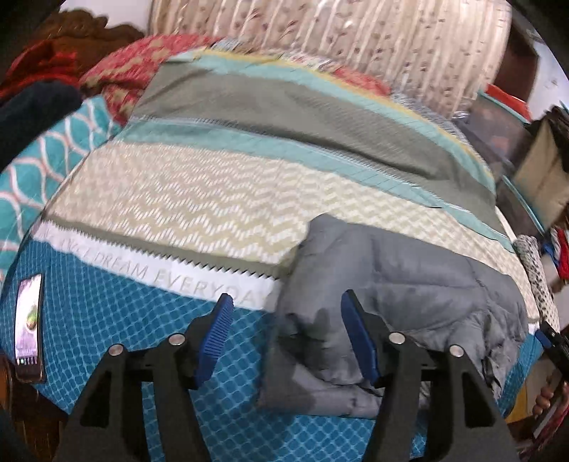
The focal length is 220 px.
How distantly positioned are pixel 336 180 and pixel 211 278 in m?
0.328

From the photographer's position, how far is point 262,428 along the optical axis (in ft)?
0.476

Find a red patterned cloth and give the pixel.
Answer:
(121, 77)

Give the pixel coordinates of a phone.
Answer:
(30, 326)

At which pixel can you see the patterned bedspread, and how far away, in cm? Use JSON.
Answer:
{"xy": [214, 199], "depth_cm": 33.2}

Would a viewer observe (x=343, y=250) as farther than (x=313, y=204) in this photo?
No

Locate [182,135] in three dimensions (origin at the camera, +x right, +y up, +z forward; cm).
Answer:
(-25.4, 26.2, 45.4)

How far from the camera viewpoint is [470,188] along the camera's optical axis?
61.9cm

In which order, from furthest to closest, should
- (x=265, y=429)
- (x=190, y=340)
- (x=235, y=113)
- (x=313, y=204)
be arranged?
(x=235, y=113) → (x=313, y=204) → (x=265, y=429) → (x=190, y=340)

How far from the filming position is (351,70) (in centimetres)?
64.5

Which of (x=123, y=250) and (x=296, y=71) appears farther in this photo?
(x=296, y=71)

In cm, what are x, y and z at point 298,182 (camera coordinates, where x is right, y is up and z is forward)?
(2.4, 11.2, 40.5)

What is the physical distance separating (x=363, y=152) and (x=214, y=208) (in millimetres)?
435

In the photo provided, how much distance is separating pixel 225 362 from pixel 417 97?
5.457ft

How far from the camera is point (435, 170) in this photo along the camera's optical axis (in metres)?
0.586

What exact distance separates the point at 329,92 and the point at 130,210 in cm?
60.5

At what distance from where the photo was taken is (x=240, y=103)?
1.615 feet

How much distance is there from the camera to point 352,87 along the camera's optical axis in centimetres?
56.3

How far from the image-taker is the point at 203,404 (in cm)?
15.0

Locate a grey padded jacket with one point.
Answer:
[399,305]

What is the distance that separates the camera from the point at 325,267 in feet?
0.561
